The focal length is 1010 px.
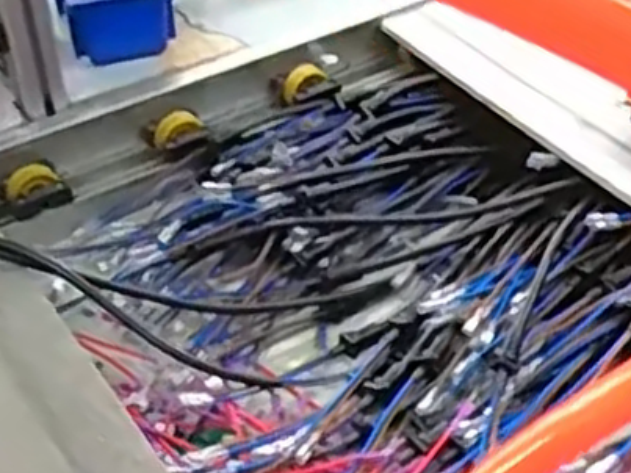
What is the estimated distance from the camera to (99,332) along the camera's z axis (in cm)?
83.8

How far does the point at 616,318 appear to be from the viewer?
78.4cm

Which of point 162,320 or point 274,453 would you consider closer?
point 274,453

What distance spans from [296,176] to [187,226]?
11.1 centimetres

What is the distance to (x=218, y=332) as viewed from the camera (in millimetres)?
828

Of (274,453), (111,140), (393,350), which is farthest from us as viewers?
(111,140)

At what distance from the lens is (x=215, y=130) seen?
0.983 metres

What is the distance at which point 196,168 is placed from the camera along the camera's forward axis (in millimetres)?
959

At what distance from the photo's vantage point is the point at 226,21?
1.078 metres

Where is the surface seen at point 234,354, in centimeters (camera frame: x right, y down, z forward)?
(-6.6, 9.6, 81.6)

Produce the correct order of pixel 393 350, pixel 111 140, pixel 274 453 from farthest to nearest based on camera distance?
pixel 111 140 > pixel 393 350 > pixel 274 453

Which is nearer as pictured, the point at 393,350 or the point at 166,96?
the point at 393,350

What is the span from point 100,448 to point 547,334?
0.350 m

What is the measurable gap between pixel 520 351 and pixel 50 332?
1.143ft

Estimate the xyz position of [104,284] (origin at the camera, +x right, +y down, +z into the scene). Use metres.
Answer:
(-0.178, 0.041, 0.855)

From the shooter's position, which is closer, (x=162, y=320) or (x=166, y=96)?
(x=162, y=320)

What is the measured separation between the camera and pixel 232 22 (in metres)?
1.078

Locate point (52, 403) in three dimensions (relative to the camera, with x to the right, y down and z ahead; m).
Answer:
(-0.179, 0.114, 0.687)

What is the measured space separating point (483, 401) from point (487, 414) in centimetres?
1.2

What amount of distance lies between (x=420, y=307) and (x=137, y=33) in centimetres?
41.4

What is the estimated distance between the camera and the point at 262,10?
111.2cm

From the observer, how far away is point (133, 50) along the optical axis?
101.7 centimetres

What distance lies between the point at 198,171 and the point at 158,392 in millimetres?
251
